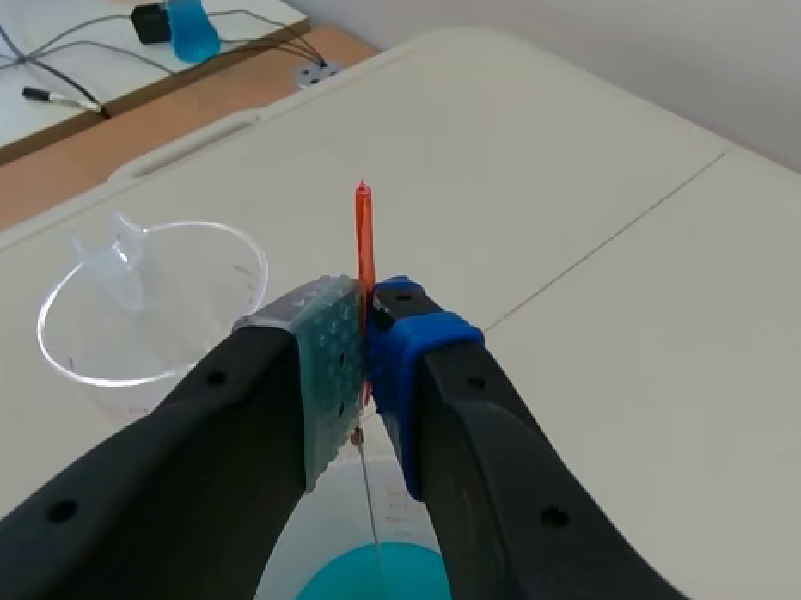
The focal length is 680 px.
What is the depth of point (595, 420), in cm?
33.8
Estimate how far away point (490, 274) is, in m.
0.407
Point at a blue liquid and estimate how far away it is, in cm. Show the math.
Pixel: (193, 38)
Endpoints: (171, 38), (208, 20)
Size in the image = sqrt((208 - 171)^2 + (38 - 20)^2) = 41 px
Physical size ≈ 6.1 cm
Depth = focal length * physical size / size in the image = 680 * 6.1 / 41 = 101.2 cm
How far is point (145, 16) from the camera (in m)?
1.005
